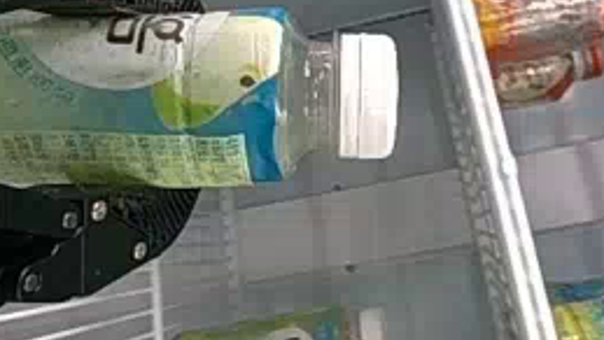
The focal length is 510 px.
[request] Toward the white cap at (367,50): must the bottle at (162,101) shift left or right in the frame?
[reply] right
[request] Is the white cap at (367,50) under 30 mm across? Yes or no?
[reply] yes
